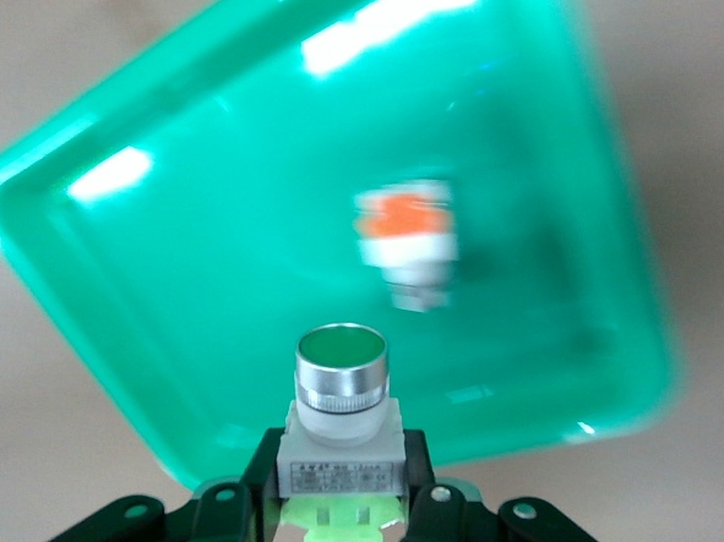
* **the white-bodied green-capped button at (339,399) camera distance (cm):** 13
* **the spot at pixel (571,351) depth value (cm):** 26
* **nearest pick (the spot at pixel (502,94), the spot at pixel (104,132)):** spot at pixel (502,94)
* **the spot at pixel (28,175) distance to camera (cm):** 27
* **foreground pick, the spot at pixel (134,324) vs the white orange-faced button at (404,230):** white orange-faced button at (404,230)
